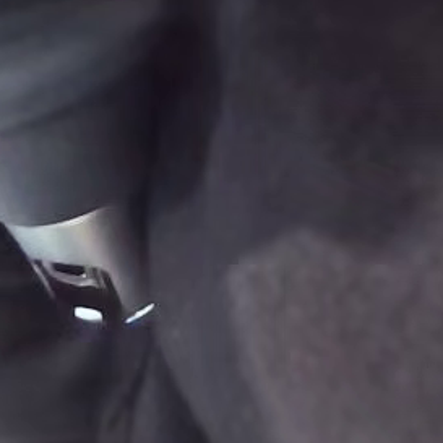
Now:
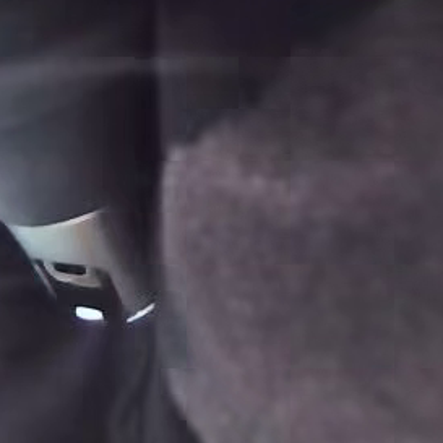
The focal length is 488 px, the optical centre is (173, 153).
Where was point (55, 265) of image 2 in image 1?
on the gripper
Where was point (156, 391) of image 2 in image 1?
on the gripper
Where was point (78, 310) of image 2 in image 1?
on the gripper
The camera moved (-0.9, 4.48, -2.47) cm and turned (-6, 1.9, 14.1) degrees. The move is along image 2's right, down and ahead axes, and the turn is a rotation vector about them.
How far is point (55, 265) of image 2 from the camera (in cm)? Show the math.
Same point in image 1: it moves with the camera, so can't triangulate
Estimated depth ~ 7.8 cm
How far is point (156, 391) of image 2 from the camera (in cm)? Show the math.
Same point in image 1: it moves with the camera, so can't triangulate
Estimated depth ~ 7.7 cm
